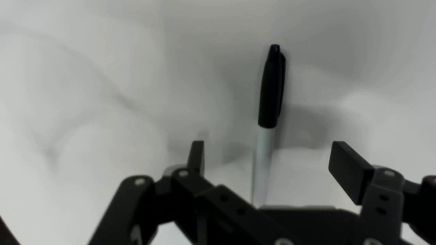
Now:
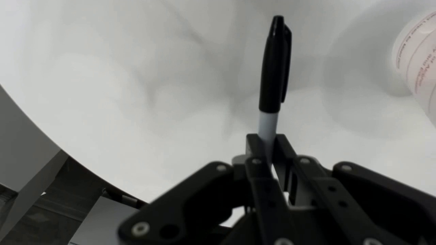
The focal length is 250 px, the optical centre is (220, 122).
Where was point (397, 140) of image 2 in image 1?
out of view
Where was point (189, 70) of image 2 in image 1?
hidden
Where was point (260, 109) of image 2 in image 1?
moved
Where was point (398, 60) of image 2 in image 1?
out of view
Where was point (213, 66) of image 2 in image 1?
hidden
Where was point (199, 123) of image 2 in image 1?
out of view
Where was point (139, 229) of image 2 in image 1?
on the gripper
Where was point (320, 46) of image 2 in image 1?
hidden
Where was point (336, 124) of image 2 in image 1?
out of view
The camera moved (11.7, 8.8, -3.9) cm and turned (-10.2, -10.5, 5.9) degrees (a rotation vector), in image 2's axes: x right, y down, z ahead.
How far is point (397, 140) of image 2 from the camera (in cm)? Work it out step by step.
Match in image 1: out of view, so can't triangulate
Depth by eye ≈ 27.1 cm
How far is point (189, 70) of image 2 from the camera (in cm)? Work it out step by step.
Match in image 1: hidden, so can't triangulate
Depth by eye ≈ 26.2 cm
